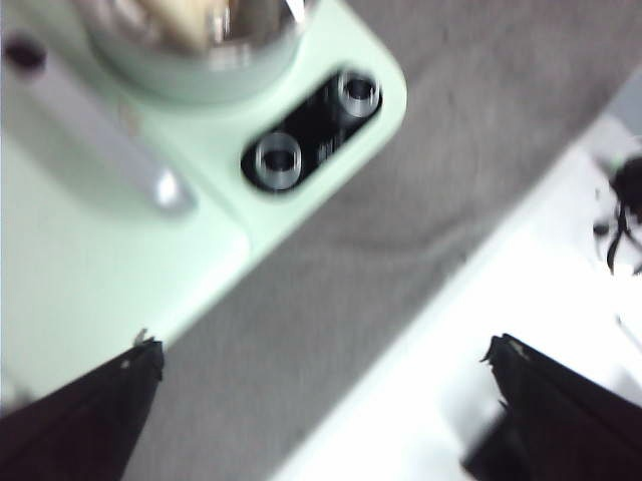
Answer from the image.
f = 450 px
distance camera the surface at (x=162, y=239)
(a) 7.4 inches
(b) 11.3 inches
(b)
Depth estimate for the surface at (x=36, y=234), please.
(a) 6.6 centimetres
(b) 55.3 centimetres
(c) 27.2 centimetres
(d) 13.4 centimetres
(c)
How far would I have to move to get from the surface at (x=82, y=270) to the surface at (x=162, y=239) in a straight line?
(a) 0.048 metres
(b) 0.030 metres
(a)
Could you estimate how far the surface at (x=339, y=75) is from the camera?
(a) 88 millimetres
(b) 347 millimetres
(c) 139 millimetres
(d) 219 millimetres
(b)
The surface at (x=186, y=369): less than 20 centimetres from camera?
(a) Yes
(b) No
(b)
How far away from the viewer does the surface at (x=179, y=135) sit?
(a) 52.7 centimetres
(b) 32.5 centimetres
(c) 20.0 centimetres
(b)
